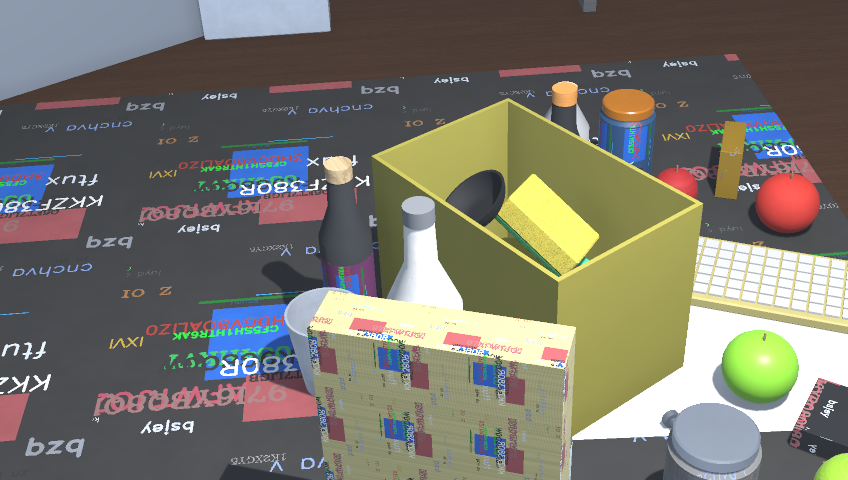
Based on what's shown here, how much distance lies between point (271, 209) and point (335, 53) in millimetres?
1851

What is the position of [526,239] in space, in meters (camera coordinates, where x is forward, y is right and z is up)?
(1.234, 0.112, 0.001)

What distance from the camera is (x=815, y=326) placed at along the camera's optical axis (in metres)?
1.314

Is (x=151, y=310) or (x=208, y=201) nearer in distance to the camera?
(x=151, y=310)

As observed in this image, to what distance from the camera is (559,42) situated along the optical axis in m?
3.347

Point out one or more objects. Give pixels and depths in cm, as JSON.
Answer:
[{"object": "bottle", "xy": [345, 234], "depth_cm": 124.3}, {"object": "sponge", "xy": [546, 226], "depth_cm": 122.3}]

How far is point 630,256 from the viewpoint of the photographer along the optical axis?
1107mm

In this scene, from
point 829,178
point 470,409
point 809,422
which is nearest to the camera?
point 470,409

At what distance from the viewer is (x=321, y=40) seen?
11.235 ft

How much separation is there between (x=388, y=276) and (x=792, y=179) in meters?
0.538

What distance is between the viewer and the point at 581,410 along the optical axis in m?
1.179

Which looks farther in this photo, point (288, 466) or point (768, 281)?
point (768, 281)

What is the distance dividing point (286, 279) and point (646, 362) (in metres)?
0.475

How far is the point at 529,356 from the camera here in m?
0.869

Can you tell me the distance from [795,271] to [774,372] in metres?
0.249

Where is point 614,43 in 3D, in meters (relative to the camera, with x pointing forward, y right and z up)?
(3.327, 0.560, 0.578)

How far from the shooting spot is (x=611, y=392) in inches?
47.28

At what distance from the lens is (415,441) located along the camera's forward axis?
94.9 cm
